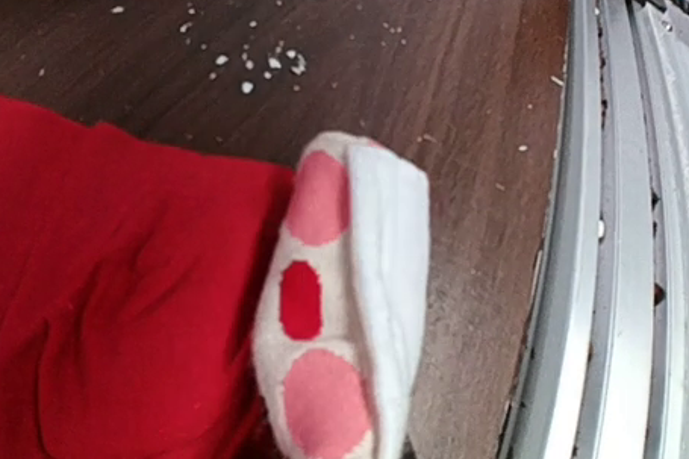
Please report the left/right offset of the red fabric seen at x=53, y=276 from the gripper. That's 57 millimetres to the left.
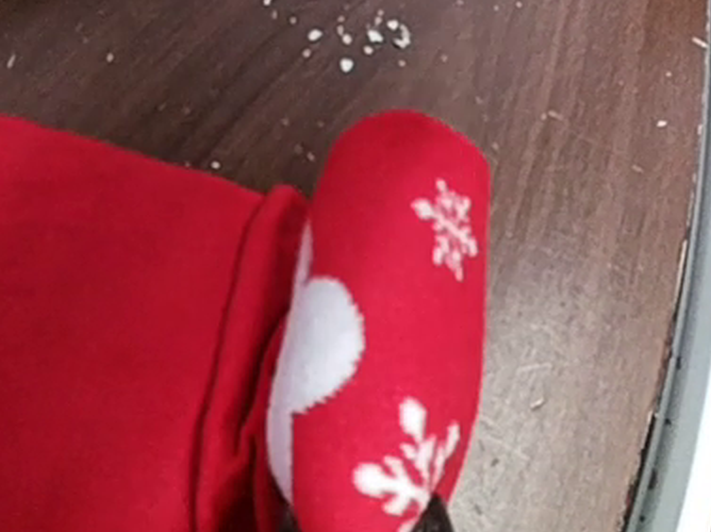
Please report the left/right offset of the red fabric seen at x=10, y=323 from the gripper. That's 65 millimetres to the left.
